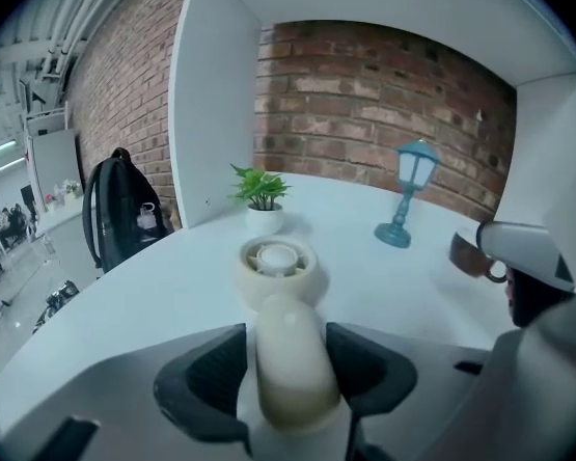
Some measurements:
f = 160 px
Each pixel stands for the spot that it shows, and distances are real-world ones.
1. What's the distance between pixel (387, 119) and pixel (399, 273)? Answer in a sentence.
Between pixel (387, 119) and pixel (399, 273), the distance is 40 centimetres.
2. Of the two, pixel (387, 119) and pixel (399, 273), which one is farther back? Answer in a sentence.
Looking at pixel (387, 119) and pixel (399, 273), the one further back is pixel (387, 119).
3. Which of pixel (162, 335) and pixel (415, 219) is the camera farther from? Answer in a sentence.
Measured from the camera, the farther of pixel (162, 335) and pixel (415, 219) is pixel (415, 219).
